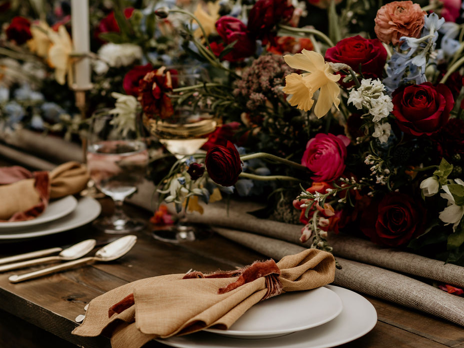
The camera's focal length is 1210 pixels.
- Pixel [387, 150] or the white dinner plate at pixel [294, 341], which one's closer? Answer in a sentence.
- The white dinner plate at pixel [294, 341] sits closer.
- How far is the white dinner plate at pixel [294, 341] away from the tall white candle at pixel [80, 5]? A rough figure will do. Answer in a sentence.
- They're about 0.9 metres apart.
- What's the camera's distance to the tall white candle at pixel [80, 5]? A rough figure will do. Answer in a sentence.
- I'd estimate 2.0 metres.
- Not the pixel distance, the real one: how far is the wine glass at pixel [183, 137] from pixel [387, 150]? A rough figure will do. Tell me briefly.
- About 0.3 metres, straight-line.
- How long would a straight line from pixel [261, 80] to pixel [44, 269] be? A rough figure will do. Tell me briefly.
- Straight line: 0.4 metres.
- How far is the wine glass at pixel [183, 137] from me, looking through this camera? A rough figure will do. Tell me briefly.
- Maybe 1.7 metres.
